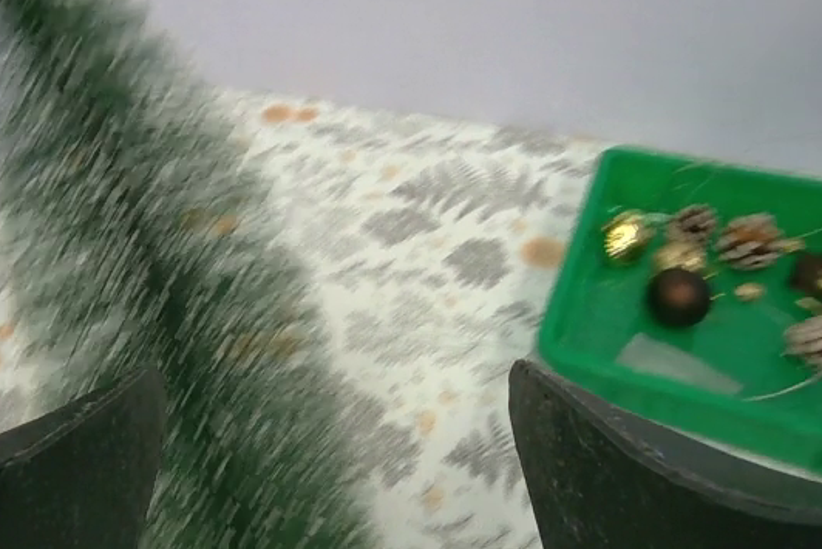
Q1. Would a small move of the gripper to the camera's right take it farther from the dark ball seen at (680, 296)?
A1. no

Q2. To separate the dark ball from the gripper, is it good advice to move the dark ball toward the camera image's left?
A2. no

